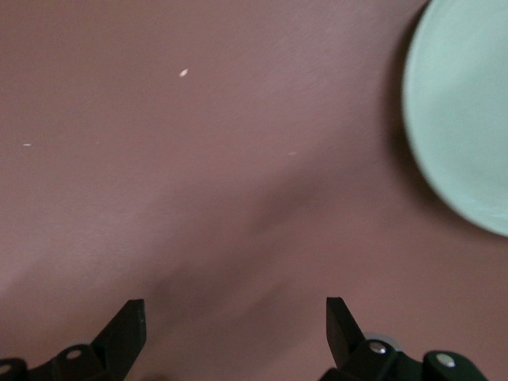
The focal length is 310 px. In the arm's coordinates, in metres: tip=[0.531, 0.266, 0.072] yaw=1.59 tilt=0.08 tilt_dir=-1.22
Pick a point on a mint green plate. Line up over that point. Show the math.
Mint green plate: at (456, 75)
Spot straight below the gripper: (248, 254)
Error right in the image ≈ 0.147 m
Error up in the image ≈ 0.130 m
Image right, in the arm's axes = (cos(yaw), sin(yaw)) = (cos(1.59), sin(1.59)) = (-0.019, 1.000)
Image up, in the arm's axes = (-sin(yaw), cos(yaw)) = (-1.000, -0.019)
Move = error right × image right + error up × image up = 0.147 × (-0.019, 1.000) + 0.130 × (-1.000, -0.019) = (-0.133, 0.145) m
New position = tip + move = (0.531, 0.266) + (-0.133, 0.145) = (0.398, 0.411) m
Distance to move = √((-0.133)² + 0.145²) = 0.197 m
Lined up before moving (within 0.02 m)? 0.197 ≥ 0.02, so no
